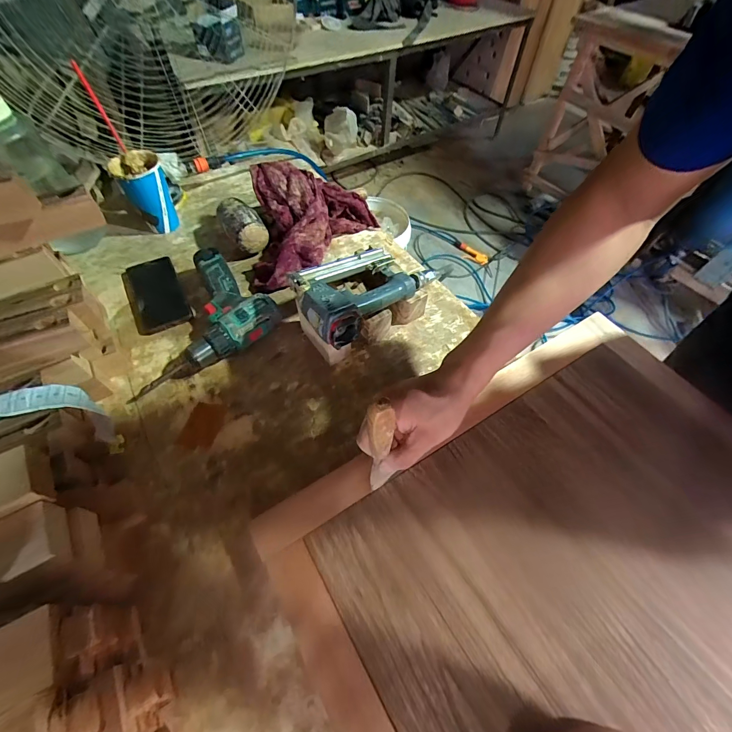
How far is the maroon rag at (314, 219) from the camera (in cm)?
65.3
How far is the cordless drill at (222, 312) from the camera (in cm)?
57.6
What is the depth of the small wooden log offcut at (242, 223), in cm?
67.9
